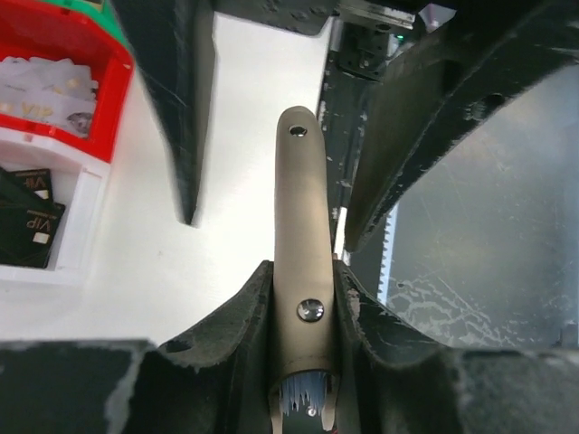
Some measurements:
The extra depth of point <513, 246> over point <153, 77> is 18 inches.
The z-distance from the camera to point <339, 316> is 4 inches.
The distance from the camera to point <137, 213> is 17 inches.
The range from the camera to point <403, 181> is 5 inches.
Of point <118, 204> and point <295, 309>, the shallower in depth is point <295, 309>.
